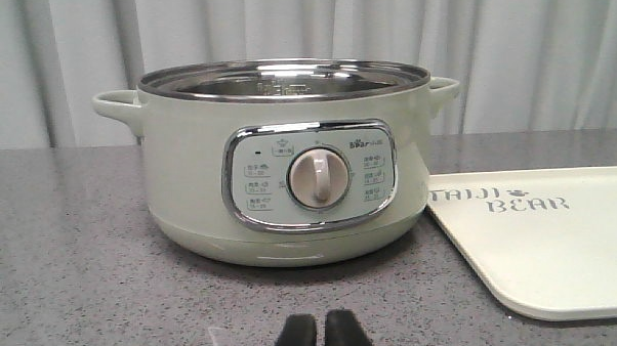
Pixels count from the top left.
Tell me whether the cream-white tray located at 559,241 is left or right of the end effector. right
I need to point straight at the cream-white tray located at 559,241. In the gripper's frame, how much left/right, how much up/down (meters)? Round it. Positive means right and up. (0.21, -0.10)
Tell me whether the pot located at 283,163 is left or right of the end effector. left
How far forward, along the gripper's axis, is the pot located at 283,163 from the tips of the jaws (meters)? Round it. 0.21
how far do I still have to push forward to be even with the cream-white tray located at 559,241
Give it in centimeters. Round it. 28
